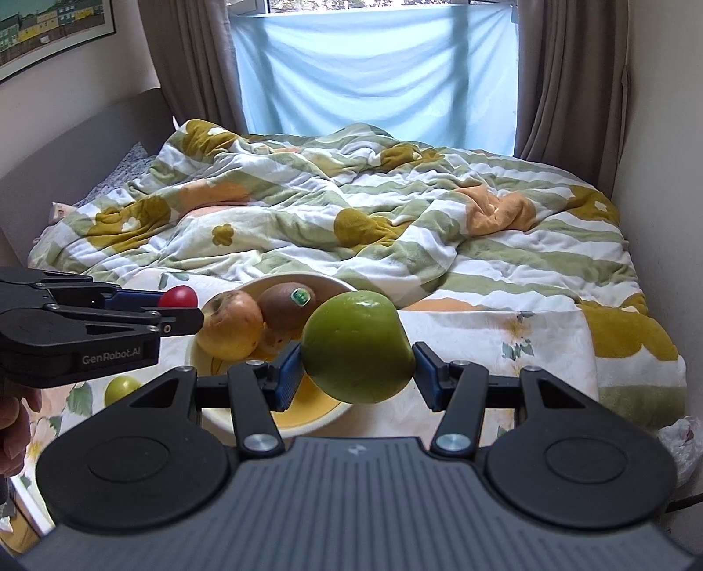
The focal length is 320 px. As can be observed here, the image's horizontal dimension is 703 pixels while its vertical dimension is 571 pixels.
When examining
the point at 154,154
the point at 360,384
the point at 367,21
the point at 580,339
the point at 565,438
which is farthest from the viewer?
the point at 154,154

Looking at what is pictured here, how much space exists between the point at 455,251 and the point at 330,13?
1.175 metres

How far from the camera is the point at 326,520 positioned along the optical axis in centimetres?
3.8

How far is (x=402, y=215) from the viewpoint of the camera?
81.2cm

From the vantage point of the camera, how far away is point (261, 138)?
127.7cm

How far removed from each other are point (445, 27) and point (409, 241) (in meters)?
1.024

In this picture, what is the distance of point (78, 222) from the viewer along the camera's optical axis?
0.778 m

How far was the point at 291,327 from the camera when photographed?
1.086 feet

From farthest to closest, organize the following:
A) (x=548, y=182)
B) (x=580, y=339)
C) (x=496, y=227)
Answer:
(x=548, y=182) → (x=496, y=227) → (x=580, y=339)

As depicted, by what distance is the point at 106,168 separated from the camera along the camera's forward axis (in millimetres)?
1086

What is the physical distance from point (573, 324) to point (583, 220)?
613 mm

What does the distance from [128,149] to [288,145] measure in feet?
2.598

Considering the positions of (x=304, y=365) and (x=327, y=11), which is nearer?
(x=304, y=365)

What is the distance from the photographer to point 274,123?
4.982 ft

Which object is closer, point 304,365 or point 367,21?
point 304,365

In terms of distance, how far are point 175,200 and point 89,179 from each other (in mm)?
590

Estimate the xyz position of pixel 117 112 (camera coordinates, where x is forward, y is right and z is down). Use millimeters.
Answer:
(1091, -1104, -733)

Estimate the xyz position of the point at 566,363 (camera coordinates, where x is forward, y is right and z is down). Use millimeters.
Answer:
(272, 213, 94)

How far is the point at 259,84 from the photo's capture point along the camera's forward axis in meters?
1.397

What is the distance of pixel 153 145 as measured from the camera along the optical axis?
4.340ft

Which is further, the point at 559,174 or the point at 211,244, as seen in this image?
the point at 559,174

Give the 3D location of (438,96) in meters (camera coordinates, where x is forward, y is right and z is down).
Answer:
(1.227, 0.352, -0.739)

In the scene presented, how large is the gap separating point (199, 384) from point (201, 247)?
771mm
